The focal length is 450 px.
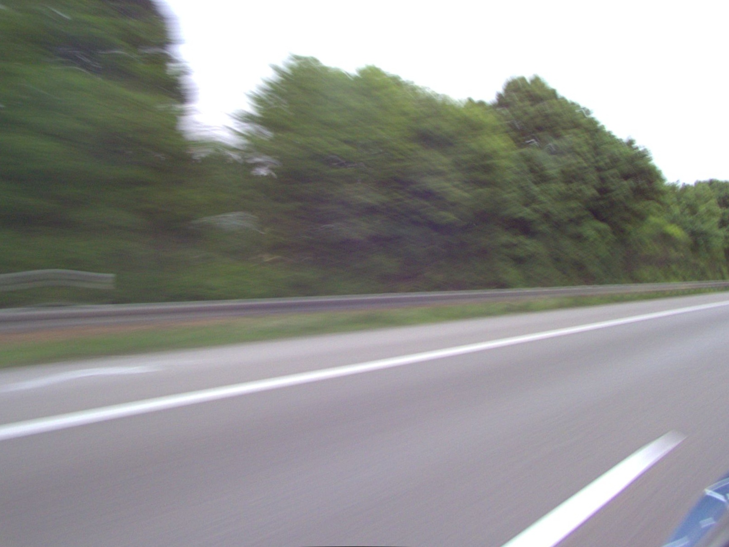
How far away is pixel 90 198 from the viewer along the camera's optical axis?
12.6 metres

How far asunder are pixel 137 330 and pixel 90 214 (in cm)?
302

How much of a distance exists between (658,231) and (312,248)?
35.4m

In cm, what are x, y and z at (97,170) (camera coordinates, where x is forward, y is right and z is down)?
(1168, -699, -260)

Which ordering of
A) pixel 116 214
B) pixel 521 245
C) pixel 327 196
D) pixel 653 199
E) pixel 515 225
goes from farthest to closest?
pixel 653 199 → pixel 515 225 → pixel 521 245 → pixel 327 196 → pixel 116 214

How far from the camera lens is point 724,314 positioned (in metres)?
15.4

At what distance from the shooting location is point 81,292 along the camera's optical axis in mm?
10608

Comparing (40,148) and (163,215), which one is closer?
(40,148)

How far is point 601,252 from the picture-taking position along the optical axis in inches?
1169

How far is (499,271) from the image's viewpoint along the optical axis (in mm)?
22605

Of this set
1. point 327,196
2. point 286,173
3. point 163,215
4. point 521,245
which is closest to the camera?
point 163,215

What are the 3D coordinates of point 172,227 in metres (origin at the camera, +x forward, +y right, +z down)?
(13.81, -5.91, -1.36)

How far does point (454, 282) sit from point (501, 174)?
5367 mm

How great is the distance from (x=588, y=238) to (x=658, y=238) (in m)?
14.6

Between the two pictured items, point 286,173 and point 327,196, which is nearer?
point 286,173

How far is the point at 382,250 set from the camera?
18570 millimetres

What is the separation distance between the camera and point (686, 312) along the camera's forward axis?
15.9 meters

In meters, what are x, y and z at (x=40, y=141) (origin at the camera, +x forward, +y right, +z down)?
(10.03, -7.30, -2.85)

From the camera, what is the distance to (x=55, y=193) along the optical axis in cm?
1074

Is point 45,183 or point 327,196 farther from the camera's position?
point 327,196

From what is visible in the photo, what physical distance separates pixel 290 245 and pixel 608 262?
24.2 m

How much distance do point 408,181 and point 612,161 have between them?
668 inches

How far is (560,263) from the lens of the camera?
27138mm
